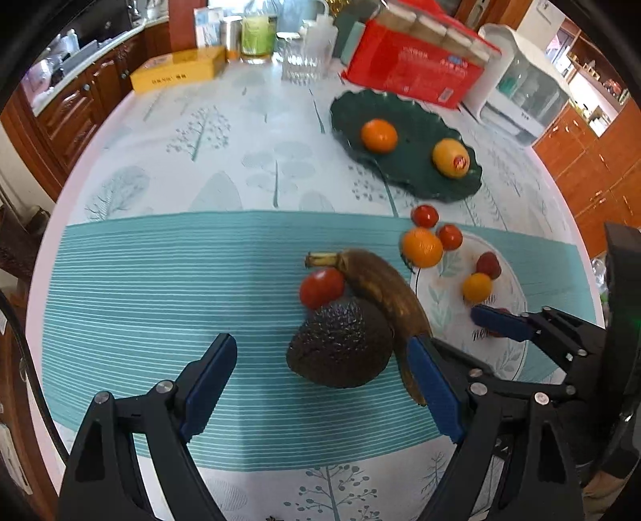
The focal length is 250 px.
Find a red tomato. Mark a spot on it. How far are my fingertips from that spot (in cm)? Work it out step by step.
Where the fingertips would meet: pixel (318, 335), depth ≈ 13.1 cm
Red tomato: pixel (321, 287), depth ≈ 18.2 cm
Forward = object depth - fingertip depth = 18.2 - 13.1 = 5.1 cm
Right of the fingertips ≈ 0.2 cm
Down from the fingertips ≈ -2.3 cm
Distance = sqrt(forward^2 + right^2 + down^2) = sqrt(5.1^2 + 0.2^2 + (-2.3)^2) = 5.6 cm
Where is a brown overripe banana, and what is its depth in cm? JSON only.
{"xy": [384, 296], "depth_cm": 18.5}
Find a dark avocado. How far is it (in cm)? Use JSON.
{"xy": [341, 348], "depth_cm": 14.4}
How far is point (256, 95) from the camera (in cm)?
31.2
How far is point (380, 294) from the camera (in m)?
0.185
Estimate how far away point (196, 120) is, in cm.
27.0
